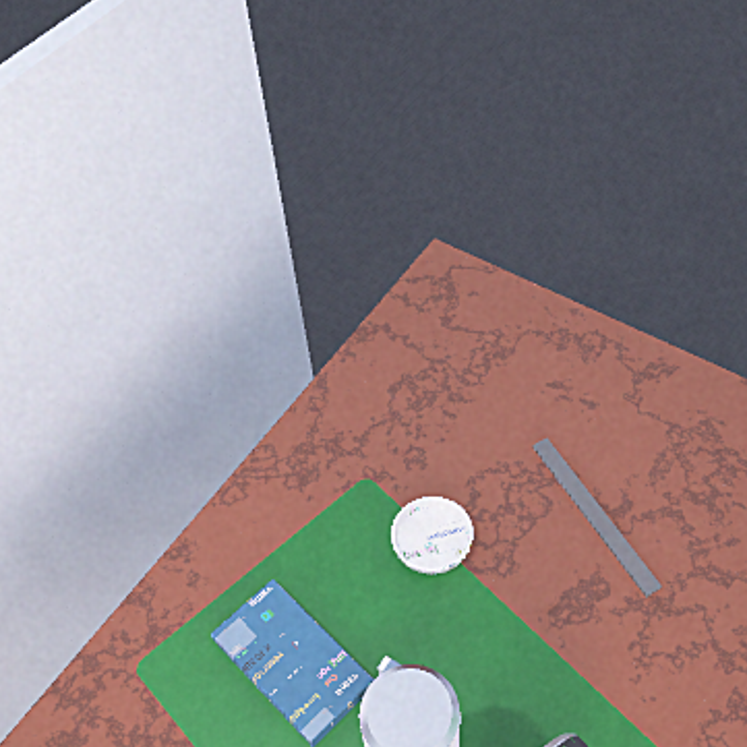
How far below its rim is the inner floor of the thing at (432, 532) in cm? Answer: ~0.9 cm
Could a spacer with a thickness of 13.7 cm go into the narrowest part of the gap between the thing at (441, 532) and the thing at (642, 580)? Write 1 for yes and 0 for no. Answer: 0
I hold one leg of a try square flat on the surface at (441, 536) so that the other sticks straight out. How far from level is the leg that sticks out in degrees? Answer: ~90 degrees
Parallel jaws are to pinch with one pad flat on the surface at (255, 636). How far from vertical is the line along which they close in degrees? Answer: ~0 degrees
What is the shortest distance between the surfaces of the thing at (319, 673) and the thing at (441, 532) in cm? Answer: ~7.2 cm
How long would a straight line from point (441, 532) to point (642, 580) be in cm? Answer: ~14.6 cm
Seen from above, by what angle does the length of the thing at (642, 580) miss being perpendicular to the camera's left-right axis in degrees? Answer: ~23 degrees
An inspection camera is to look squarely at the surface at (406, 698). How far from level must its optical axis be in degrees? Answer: ~90 degrees
